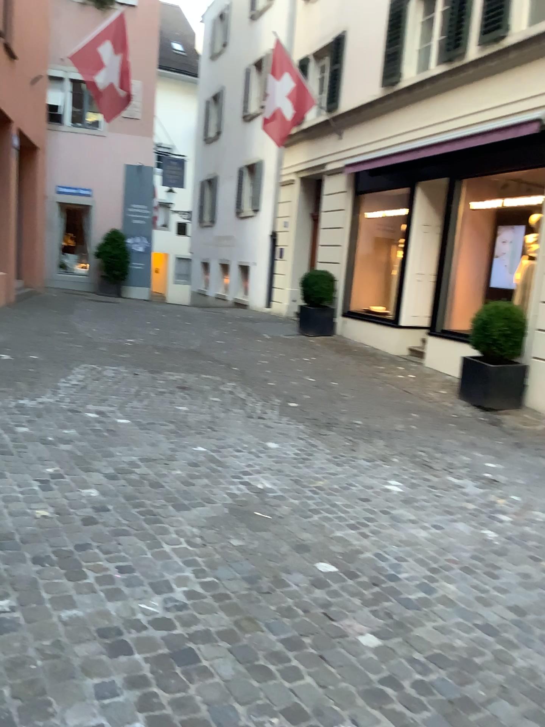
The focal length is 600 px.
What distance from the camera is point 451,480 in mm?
4699

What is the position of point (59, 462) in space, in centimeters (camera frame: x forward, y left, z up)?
(359, 126, -64)

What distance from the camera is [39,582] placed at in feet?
7.50

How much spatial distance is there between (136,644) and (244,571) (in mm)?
733

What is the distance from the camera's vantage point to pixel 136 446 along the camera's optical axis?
165 inches

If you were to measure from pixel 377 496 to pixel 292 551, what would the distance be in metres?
1.21

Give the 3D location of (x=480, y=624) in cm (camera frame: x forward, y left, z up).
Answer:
(259, -89, -116)

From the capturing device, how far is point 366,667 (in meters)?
2.14

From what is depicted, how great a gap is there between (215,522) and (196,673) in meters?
1.20

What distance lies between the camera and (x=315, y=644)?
2.22 meters

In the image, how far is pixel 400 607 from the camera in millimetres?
2605

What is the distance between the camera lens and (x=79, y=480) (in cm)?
338

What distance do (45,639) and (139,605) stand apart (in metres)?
0.38

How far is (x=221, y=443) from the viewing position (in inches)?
182

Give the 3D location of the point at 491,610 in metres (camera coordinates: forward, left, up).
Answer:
(2.74, -1.00, -1.16)

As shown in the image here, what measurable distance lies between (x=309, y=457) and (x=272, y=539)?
161 centimetres

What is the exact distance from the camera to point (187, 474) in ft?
12.5
